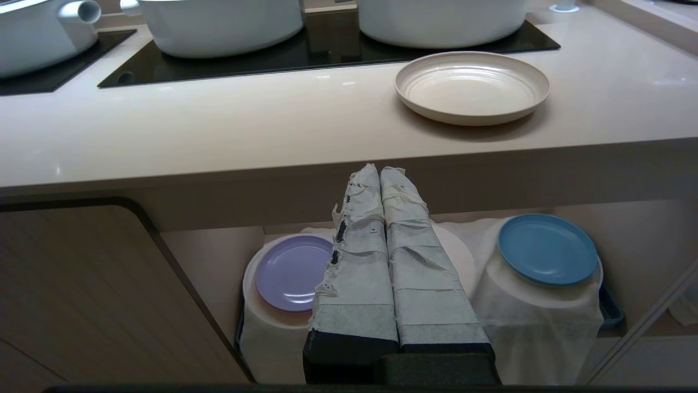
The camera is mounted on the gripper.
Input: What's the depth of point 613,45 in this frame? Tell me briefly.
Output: Around 597 millimeters.
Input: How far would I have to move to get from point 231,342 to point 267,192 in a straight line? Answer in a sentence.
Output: I'd say 433 millimeters.
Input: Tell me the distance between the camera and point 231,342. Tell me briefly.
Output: Around 718 millimeters.
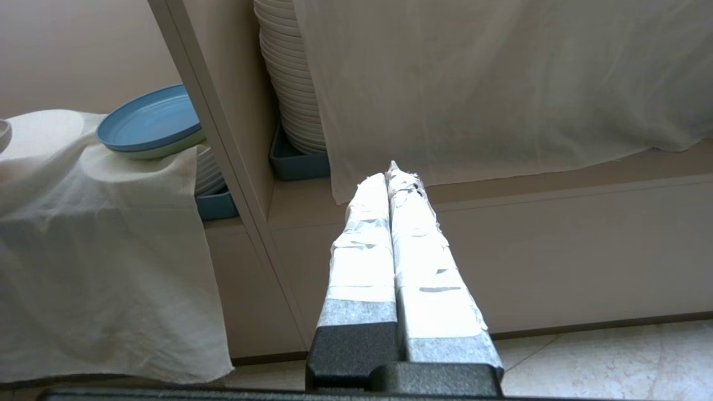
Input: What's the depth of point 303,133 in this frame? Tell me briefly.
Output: Around 515 millimeters.
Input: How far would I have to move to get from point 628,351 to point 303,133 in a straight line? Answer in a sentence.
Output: I'd say 707 millimeters.
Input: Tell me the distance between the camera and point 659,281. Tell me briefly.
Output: Around 591 millimeters.
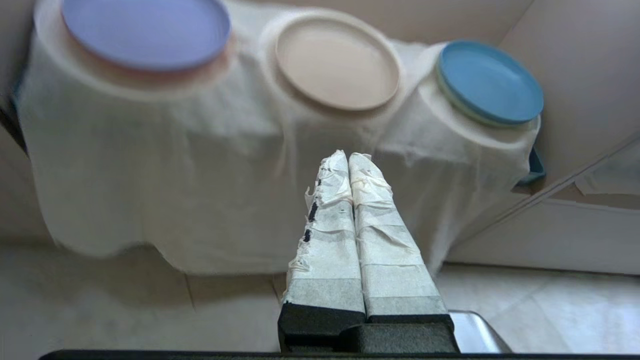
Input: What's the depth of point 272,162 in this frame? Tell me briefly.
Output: Around 470 millimeters.
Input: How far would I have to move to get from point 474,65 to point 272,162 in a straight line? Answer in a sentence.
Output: I'd say 425 millimeters.
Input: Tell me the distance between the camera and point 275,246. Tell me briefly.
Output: Around 568 millimeters.
